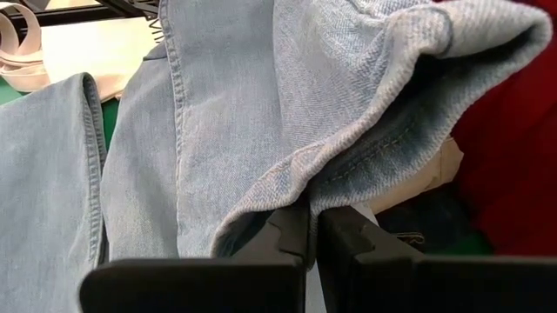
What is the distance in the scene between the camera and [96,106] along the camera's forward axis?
34.6 cm

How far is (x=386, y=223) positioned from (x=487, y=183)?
0.092m

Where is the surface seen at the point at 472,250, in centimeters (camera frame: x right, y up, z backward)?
(17.3, -8.5, -24.8)

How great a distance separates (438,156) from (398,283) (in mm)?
205

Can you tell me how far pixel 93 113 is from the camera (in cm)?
34.0

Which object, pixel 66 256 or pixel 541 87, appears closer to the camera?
pixel 541 87

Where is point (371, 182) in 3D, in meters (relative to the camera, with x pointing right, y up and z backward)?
(0.029, -0.008, -0.089)

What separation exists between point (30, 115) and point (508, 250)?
512mm

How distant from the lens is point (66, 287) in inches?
9.06

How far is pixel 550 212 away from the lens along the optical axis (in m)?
0.185

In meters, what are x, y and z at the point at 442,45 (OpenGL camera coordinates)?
(0.040, 0.027, -0.068)

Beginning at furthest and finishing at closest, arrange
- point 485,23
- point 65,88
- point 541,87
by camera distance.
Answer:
point 65,88 → point 541,87 → point 485,23

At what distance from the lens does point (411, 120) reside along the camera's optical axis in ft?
0.294

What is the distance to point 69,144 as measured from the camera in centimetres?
31.0

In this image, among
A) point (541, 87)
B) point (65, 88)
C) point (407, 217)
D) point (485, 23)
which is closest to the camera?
point (485, 23)

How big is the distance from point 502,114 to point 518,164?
0.124 ft

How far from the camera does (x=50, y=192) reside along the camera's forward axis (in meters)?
0.284

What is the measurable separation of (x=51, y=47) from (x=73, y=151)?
259 mm

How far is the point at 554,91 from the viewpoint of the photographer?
6.34 inches

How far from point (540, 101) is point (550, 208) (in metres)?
0.072

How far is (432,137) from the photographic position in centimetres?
8.4

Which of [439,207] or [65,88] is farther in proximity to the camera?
[65,88]

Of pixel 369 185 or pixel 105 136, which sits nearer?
pixel 369 185
